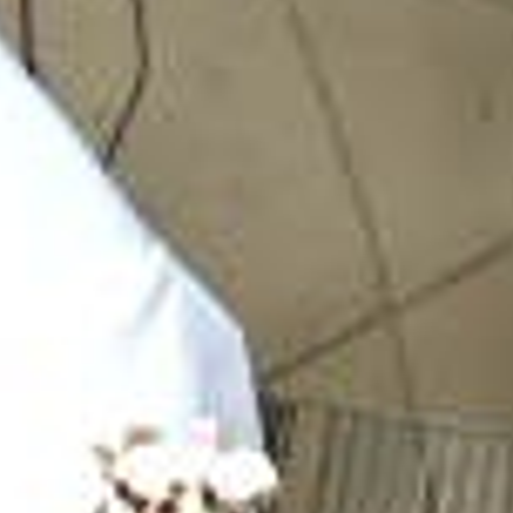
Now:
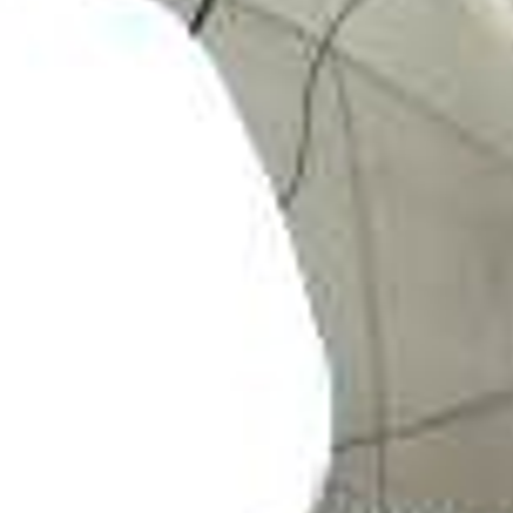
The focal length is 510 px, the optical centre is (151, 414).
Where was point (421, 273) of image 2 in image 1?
[401, 121]
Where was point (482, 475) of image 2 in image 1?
[512, 331]
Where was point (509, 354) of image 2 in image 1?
out of view
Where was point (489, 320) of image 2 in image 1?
[489, 158]
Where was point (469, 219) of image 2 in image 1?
[442, 50]
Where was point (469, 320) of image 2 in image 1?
[466, 163]
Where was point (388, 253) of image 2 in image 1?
[357, 106]
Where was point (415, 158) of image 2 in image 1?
out of view
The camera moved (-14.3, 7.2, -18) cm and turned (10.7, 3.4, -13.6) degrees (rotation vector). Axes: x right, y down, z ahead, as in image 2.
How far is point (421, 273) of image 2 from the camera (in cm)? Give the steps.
In image 1: (401, 121)
Lens distortion: too large to triangulate
Estimated depth ~ 192.0 cm
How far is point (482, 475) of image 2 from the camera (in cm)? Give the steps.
In image 1: (512, 331)
Lens distortion: too large to triangulate
Estimated depth ~ 220.9 cm
